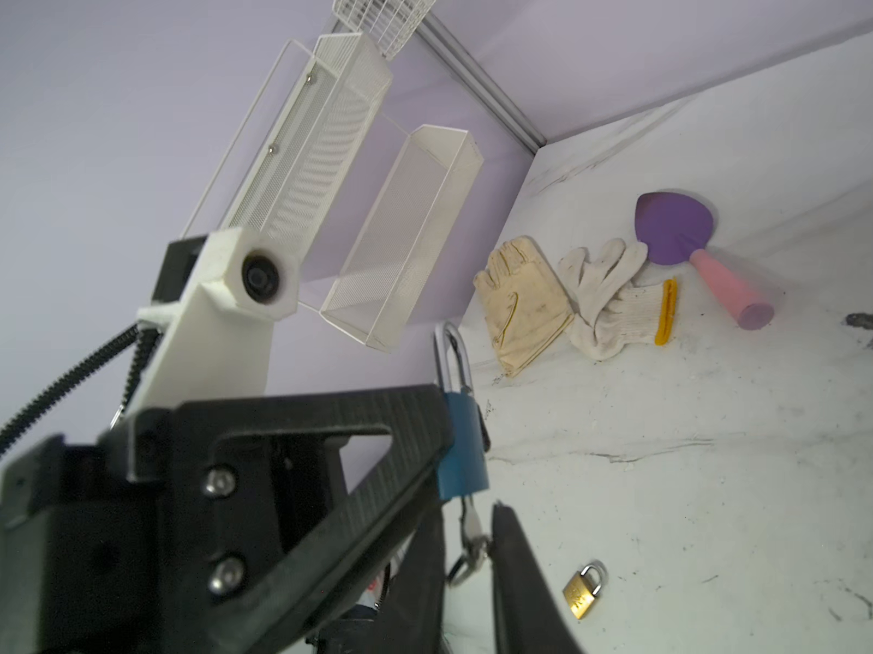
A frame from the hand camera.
Question: If the camera rolled a half turn around its lens axis, which side of the image would the purple trowel located at 675,226 be on, right or left?
Answer: left

Question: So that the arms' paths don't cross, which object should the left-hand arm in the image handle, the blue padlock located at 459,447 or the purple trowel located at 675,226?
Answer: the blue padlock

Question: With y measured downward from the top of the image, whose center has the higher y number, the purple trowel located at 675,226 or the blue padlock located at 459,447?
Answer: the blue padlock

